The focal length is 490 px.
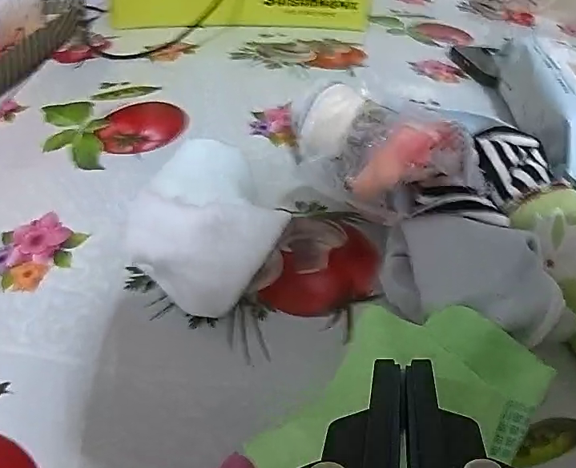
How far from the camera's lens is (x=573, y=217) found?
0.207 m

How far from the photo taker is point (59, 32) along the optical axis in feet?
1.416

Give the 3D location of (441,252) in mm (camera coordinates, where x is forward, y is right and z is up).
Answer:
(191, 61, -8)

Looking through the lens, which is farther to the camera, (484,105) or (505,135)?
(484,105)

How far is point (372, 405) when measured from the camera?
0.331 ft

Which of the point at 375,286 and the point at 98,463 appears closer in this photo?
the point at 98,463

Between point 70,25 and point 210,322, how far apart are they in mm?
402

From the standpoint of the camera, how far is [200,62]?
402 mm

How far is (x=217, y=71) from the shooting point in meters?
0.388

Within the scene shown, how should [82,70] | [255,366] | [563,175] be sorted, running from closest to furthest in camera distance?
[255,366], [563,175], [82,70]

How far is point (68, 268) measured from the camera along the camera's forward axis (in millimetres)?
230

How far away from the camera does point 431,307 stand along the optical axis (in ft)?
0.594

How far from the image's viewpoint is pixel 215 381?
0.187 meters

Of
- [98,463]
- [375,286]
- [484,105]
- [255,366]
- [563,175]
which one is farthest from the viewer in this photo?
[484,105]

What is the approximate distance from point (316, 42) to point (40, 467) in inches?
16.04

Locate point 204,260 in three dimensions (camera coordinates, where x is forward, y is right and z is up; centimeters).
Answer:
(19.8, -3.4, -1.1)

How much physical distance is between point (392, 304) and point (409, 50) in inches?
12.70

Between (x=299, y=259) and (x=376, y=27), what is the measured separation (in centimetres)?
35.5

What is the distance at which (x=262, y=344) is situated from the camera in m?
0.201

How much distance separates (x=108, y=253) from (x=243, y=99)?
0.166 metres

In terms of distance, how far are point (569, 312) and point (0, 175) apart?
0.337 m

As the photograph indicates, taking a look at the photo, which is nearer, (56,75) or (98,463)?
(98,463)

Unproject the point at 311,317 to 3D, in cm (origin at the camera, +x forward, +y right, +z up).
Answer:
(21.1, 1.0, -3.6)
